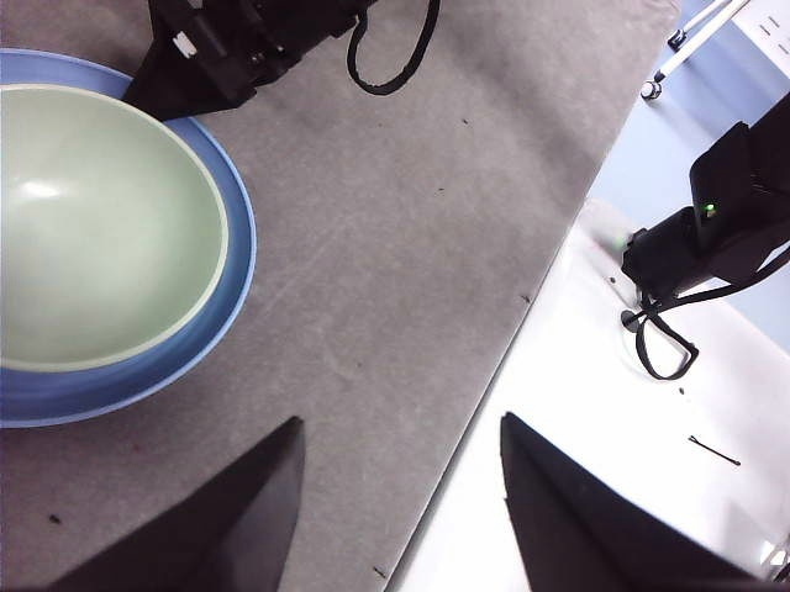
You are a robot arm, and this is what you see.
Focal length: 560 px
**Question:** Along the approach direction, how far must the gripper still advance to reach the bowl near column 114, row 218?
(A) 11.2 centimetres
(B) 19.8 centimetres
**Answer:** (B)

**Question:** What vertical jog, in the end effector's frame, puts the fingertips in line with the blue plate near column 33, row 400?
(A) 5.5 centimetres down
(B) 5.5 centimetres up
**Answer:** (A)

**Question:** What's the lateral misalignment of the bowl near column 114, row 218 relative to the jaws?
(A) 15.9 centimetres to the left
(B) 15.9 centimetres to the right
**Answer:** (A)

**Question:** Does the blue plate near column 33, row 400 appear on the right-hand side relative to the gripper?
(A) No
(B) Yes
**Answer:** (A)

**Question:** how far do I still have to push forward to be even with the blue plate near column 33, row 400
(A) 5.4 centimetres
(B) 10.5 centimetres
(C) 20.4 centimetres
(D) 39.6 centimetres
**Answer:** (B)

